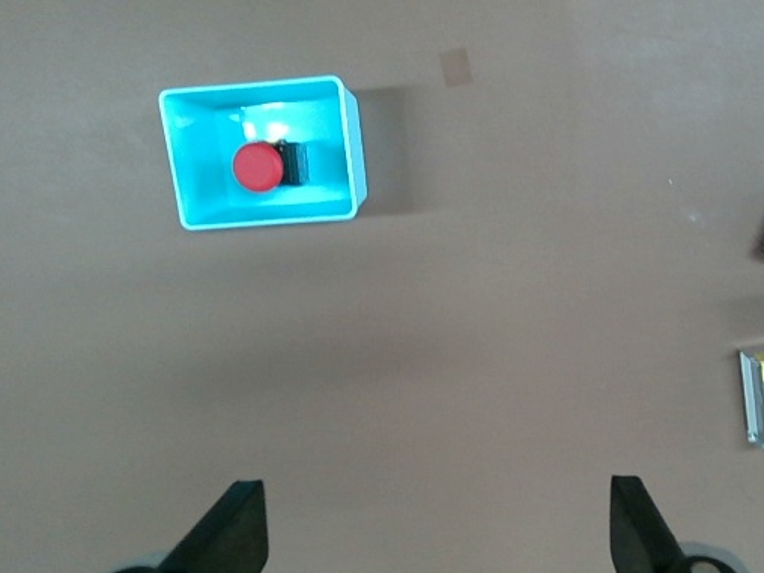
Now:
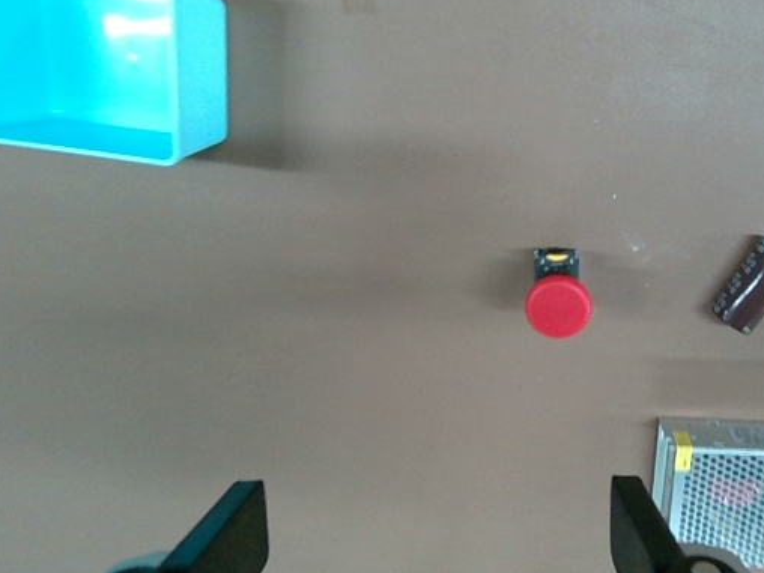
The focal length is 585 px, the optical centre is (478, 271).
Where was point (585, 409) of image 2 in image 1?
[679, 354]
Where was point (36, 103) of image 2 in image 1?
[221, 198]
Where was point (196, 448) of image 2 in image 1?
[366, 458]
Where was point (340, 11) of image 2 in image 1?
[443, 87]
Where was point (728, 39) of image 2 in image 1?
[730, 52]
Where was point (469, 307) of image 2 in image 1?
[574, 290]
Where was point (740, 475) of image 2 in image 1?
out of view
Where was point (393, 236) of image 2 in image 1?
[506, 247]
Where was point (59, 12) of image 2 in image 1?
[231, 129]
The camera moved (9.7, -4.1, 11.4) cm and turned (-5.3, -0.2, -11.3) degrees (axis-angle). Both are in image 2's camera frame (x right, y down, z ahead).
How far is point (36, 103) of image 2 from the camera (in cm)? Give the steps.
Same point in image 1: (221, 198)
Lens distortion: small
Without the rotation = (221, 198) rotated by (5.3, 0.2, 11.3) degrees = (243, 93)
Shift in x = 243 - 36 = 207 px
Pixels from centre = 243 - 478 = -235 px
Depth = (focal length · move right - pixels from centre · move ahead) / shift = (585 · 9.7 - (-235) · 11.4) / 207 = (5674.5 - (-2679)) / 207 = 8353.5 / 207 = 40.4 cm
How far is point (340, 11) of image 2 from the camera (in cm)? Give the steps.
Same point in image 1: (443, 87)
Lens distortion: small
Without the rotation = (443, 87) rotated by (5.3, 0.2, 11.3) degrees = (487, 23)
Shift in x = 487 - 340 = 147 px
Pixels from centre = 487 - 478 = 9 px
Depth = (focal length · move right - pixels from centre · move ahead) / shift = (585 · 9.7 - 9 · 11.4) / 147 = (5674.5 - 102.6) / 147 = 5571.9 / 147 = 37.9 cm
